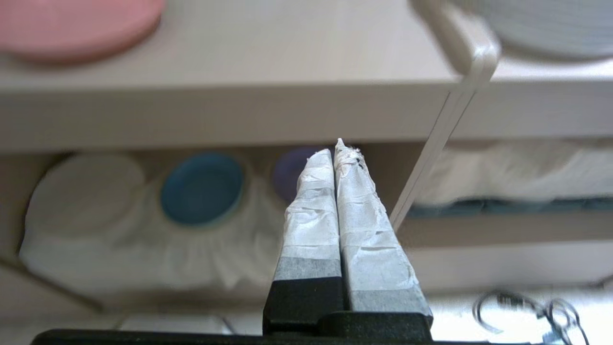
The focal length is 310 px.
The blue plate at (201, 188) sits 0.731 meters from the camera.
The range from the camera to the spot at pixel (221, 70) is 0.322 meters.
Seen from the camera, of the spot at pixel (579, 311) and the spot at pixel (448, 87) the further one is the spot at pixel (579, 311).
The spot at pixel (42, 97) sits 0.307 meters from the camera.
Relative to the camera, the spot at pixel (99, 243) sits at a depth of 0.671 meters.
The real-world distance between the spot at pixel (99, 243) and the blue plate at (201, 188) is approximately 0.243 meters.
